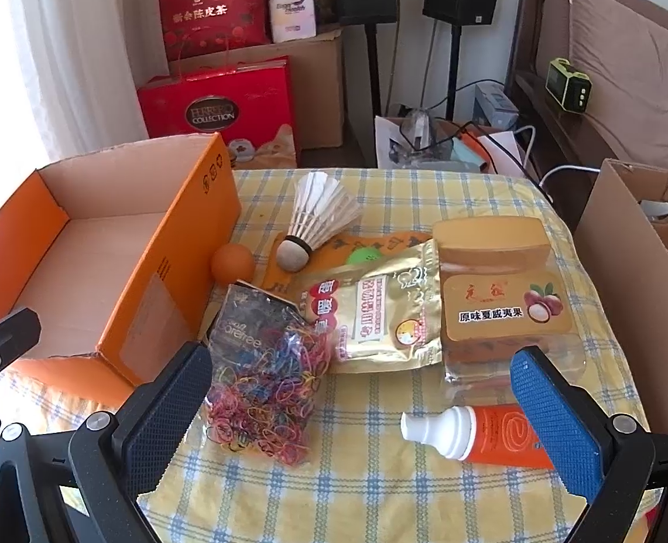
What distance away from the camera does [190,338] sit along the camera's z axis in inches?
9.97

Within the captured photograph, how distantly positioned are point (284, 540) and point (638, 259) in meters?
0.374

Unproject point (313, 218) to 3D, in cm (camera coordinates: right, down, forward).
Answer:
(-1.7, -4.3, 29.6)

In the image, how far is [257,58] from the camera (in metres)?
0.631

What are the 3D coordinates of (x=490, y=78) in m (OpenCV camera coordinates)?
(0.488, -0.599, 0.934)

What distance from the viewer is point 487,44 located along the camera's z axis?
0.856m

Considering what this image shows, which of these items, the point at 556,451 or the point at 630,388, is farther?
the point at 630,388

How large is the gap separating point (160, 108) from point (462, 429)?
74.3 centimetres

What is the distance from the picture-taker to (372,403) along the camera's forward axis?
9.01 inches

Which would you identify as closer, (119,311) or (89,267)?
(119,311)

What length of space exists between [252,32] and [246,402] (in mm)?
688

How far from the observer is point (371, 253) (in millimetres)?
278

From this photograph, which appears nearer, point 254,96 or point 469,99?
point 254,96

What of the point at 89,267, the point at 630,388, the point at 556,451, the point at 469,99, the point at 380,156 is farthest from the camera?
the point at 469,99

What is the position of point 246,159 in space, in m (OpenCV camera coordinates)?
(-0.189, -0.234, 0.721)

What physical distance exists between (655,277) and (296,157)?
0.668 metres

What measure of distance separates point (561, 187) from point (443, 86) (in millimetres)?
613

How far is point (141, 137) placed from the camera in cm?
55.3

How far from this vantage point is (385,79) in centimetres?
92.8

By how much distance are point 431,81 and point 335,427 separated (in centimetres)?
104.4

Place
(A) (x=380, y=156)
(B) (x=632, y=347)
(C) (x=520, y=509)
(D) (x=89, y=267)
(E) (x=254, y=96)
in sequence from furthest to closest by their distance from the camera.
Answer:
(A) (x=380, y=156) > (E) (x=254, y=96) > (D) (x=89, y=267) > (B) (x=632, y=347) > (C) (x=520, y=509)

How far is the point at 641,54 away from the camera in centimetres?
54.2

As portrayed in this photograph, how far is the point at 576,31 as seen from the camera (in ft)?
1.953
